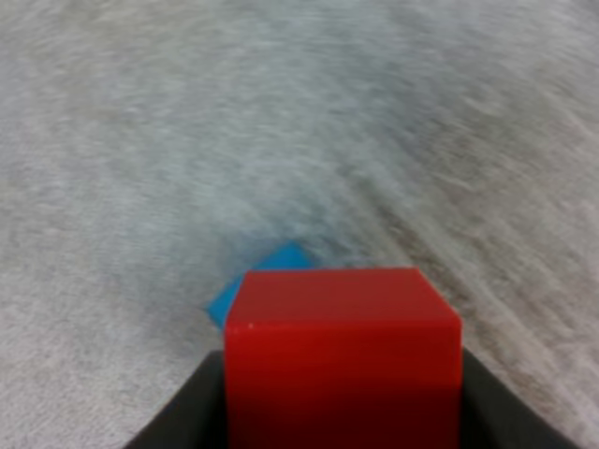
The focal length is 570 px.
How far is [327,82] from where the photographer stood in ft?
0.760

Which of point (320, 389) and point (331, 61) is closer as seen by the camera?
point (320, 389)

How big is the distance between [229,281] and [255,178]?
0.145 ft

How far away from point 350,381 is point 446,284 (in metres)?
0.155

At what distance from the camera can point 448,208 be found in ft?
0.777

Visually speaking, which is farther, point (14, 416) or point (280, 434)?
point (14, 416)

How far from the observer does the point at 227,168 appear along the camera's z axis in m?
0.234

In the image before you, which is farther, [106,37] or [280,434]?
[106,37]

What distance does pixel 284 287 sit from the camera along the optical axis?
0.111 metres

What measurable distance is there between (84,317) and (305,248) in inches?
3.81

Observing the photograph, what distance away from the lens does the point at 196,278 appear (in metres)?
0.239

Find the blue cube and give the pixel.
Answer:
(272, 267)

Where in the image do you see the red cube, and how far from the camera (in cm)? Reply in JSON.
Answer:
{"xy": [342, 355], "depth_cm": 9.2}

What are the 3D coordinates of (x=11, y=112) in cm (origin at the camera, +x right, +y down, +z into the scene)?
(-11.9, -4.9, 23.2)

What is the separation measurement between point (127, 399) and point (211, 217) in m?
0.085

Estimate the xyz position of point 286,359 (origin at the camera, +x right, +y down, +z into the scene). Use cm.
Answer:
(-0.3, 2.0, 9.2)

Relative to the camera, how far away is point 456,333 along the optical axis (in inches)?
3.66

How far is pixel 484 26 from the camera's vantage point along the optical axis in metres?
0.230

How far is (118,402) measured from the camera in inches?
9.52
